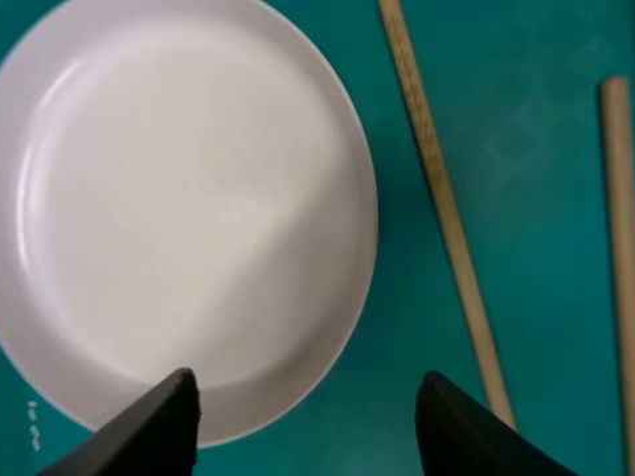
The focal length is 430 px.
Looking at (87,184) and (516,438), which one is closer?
(516,438)

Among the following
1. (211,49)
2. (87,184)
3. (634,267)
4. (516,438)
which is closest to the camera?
(516,438)

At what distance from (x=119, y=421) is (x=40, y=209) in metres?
0.17

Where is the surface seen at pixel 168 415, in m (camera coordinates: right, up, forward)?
(-0.027, -0.032, 0.076)

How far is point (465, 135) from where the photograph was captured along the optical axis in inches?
6.29

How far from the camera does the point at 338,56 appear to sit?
0.17 m

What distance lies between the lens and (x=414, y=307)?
0.17m

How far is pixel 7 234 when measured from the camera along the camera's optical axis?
0.652ft

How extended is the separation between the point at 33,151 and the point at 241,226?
0.11m

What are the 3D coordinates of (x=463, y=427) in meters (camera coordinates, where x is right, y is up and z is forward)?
(0.023, -0.030, 0.069)

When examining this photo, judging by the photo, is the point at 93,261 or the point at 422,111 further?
the point at 93,261

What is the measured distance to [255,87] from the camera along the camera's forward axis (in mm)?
174

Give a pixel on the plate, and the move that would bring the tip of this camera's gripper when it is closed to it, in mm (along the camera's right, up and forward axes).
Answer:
(166, 198), offset (-64, 52, 93)

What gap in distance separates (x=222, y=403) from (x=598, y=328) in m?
0.15

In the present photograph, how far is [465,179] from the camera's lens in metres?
0.16

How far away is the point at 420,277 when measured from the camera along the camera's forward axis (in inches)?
6.56

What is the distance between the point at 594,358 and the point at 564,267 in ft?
0.11

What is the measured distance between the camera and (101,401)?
0.19 m
